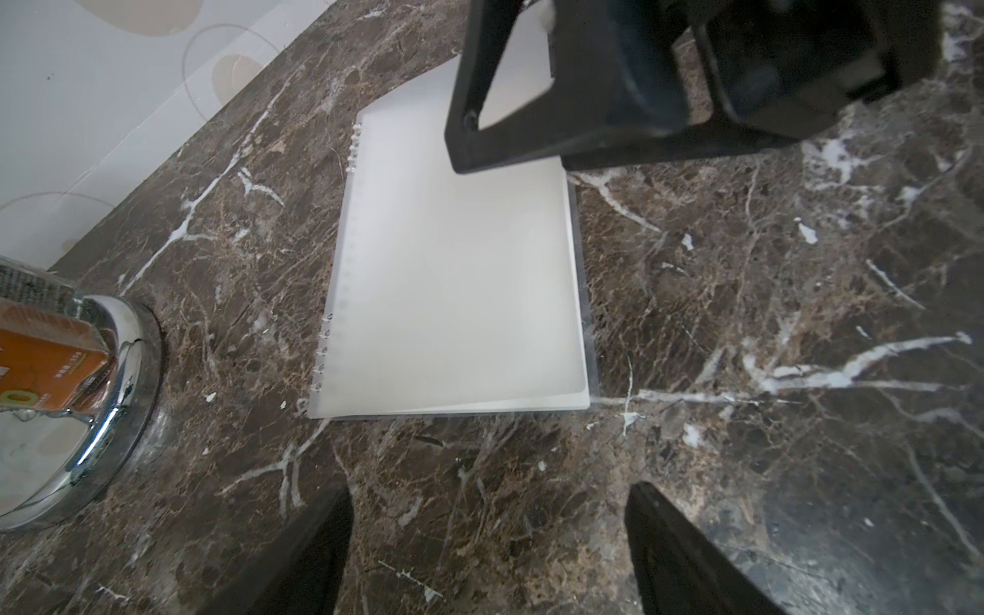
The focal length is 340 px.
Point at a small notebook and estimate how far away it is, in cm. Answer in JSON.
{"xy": [452, 329], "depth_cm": 19.6}
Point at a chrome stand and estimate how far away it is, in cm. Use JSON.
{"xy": [128, 395], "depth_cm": 21.8}
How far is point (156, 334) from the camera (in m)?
0.24
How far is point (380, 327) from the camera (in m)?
0.21
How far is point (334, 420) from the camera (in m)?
0.19
